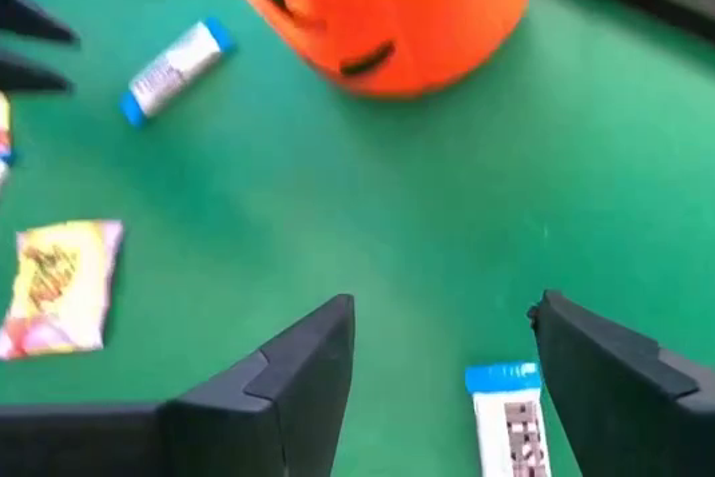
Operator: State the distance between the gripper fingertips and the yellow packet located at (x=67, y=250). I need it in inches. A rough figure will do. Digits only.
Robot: 11
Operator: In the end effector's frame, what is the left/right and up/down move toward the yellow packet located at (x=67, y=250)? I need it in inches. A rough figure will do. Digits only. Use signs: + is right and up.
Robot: [-9, -2]
